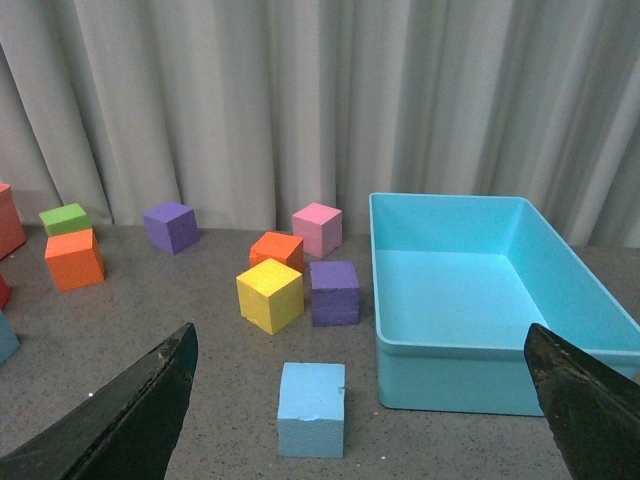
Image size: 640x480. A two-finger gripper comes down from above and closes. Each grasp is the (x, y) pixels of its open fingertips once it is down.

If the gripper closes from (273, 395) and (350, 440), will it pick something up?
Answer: Yes

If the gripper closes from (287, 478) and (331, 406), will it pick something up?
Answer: No

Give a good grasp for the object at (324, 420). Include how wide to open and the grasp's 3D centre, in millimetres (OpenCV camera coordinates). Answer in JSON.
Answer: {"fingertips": [[275, 404], [352, 419]], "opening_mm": 73, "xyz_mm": [-7, 155, 368]}

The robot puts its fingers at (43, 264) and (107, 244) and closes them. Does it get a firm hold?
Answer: Yes

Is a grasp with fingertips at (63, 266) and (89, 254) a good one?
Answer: No

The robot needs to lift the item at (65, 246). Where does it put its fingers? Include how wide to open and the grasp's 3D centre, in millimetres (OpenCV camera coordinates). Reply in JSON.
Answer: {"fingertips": [[45, 267], [107, 252]], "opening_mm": 83, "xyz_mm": [-362, 22, 589]}

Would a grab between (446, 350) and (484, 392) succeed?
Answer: Yes

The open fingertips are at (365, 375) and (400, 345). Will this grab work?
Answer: Yes

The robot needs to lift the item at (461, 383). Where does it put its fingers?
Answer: [[354, 316], [396, 325]]

